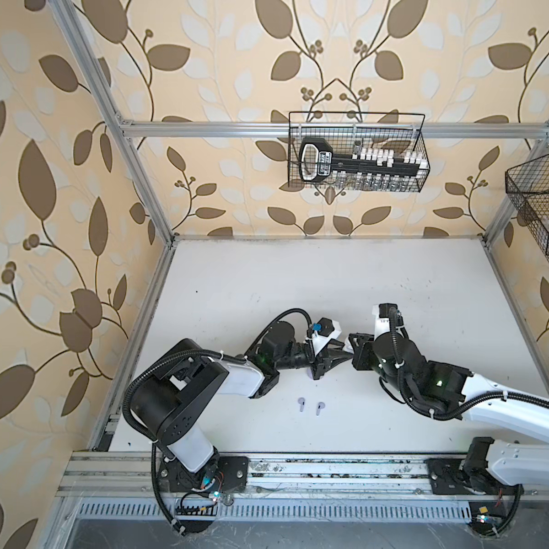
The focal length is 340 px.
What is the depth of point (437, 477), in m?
0.745
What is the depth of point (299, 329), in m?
0.720
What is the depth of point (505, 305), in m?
1.046
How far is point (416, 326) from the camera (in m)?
0.997
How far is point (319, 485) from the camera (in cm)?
74.1
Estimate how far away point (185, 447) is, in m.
0.563
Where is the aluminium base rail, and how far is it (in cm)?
(343, 489), 74.6 cm
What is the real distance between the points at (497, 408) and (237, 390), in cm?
42.4
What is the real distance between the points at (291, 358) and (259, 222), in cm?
61.5
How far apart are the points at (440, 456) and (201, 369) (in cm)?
59.7
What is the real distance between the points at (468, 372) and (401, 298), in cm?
51.2
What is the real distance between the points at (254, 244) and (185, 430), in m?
0.807
